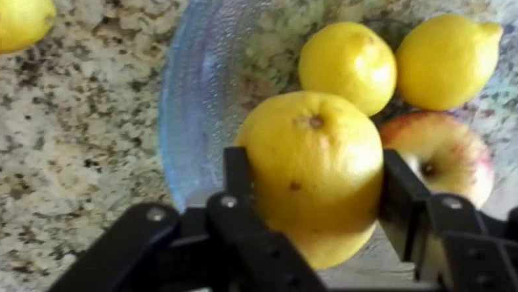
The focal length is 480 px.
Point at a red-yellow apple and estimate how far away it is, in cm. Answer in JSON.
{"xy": [452, 156], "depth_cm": 30.1}
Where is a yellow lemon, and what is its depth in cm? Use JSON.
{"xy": [310, 133], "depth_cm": 15.1}
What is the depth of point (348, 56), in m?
0.29
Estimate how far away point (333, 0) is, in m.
0.33
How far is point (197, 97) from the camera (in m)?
0.29
